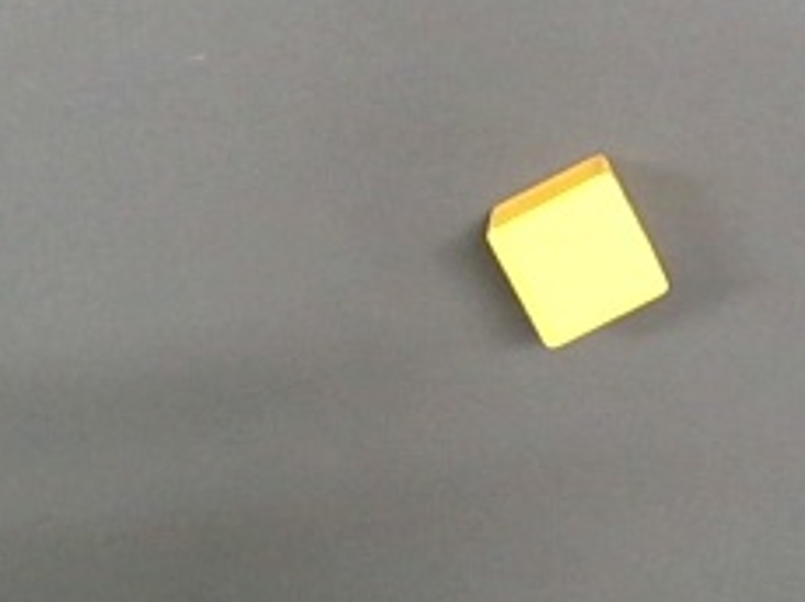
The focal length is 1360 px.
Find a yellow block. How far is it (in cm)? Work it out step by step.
Location: (568, 243)
Edge pixels: (514, 283), (639, 221)
Apparent span = √((639 - 514)² + (283 - 221)²) = 140 px
Real span ≈ 5.0 cm
Depth = focal length · real span / apparent span = 1360 · 5.0 / 140 = 48.6 cm
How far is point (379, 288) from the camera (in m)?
0.545
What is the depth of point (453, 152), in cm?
53.4
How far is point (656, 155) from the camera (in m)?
0.534
